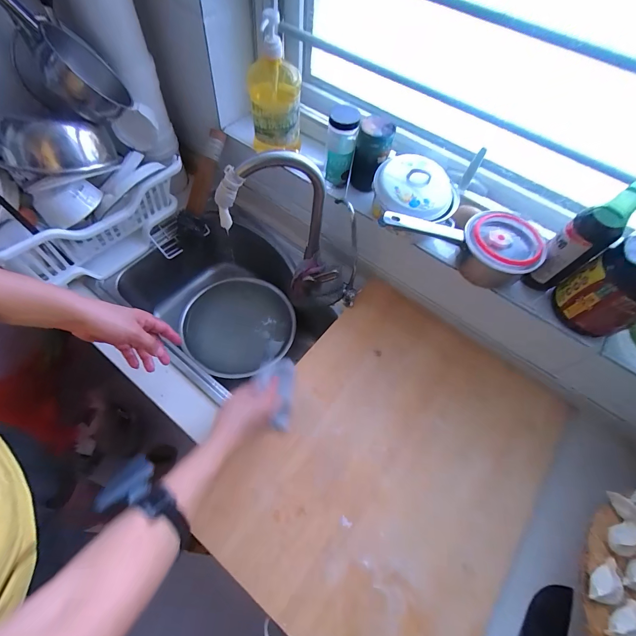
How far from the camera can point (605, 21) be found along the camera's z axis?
744 mm

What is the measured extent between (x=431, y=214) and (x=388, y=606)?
26.12 inches

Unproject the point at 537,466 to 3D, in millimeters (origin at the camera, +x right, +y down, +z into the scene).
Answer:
(402, 274, 618)

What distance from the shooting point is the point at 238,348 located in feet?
3.231

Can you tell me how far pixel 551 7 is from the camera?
26.78 inches

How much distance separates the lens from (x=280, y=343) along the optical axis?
3.199 feet

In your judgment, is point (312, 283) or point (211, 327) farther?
point (211, 327)

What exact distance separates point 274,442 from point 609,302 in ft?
1.956

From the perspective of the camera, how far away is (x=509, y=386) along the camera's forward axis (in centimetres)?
68.0

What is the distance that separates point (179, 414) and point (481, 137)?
3.109 feet

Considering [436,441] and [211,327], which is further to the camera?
[211,327]

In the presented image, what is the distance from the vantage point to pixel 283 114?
0.686 metres

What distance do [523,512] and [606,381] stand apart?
0.944 ft

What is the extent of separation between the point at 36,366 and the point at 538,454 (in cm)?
137.3

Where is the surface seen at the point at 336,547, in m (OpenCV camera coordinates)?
(0.030, 0.389, 0.544)

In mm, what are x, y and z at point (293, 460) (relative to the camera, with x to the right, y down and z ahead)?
(-46, 261, 587)

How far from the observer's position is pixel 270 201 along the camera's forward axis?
88.1 cm

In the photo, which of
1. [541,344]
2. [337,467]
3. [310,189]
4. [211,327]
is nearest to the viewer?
[337,467]

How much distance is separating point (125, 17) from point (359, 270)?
2.341 feet

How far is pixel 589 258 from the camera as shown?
56.5 centimetres

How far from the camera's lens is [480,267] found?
604 mm

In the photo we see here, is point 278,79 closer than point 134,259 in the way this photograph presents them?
Yes

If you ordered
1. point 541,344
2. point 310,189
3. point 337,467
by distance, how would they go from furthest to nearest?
point 310,189
point 541,344
point 337,467
